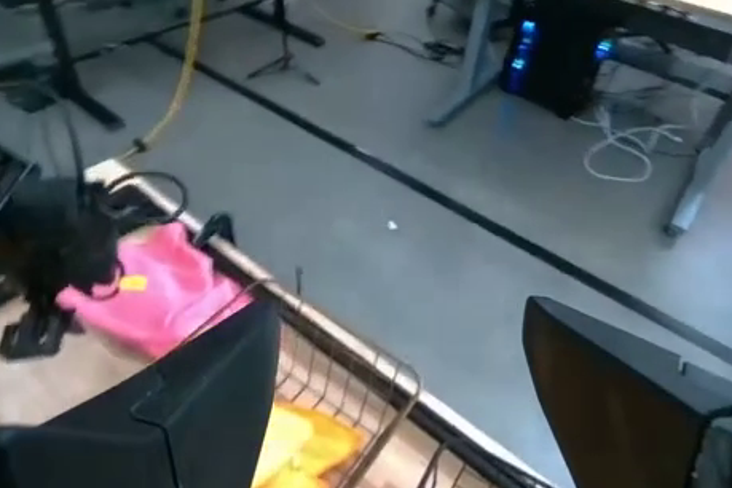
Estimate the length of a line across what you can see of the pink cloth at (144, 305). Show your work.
True size: about 15.5 cm
Edges: (110, 333), (205, 256)
Apparent size = sqrt((205 - 110)^2 + (333 - 256)^2) = 122 px
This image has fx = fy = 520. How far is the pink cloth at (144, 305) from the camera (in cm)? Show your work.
Depth = focal length * true size / apparent size = 520 * 15.5 / 122 = 66.1 cm
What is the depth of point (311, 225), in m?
2.10
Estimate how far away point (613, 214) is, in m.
2.27
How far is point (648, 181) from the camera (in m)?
2.46
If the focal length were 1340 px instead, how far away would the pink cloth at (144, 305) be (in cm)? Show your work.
Depth = focal length * true size / apparent size = 1340 * 15.5 / 122 = 170.2 cm
